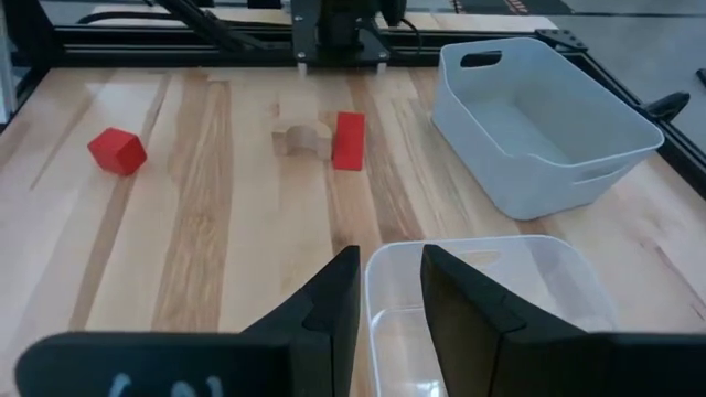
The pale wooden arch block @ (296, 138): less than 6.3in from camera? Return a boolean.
false
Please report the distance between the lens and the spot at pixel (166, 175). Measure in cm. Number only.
33.6
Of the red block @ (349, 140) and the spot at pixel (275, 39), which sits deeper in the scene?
spot at pixel (275, 39)
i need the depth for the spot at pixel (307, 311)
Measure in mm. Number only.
65
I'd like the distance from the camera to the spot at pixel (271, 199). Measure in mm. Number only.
330
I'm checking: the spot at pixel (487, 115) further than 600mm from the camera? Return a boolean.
false
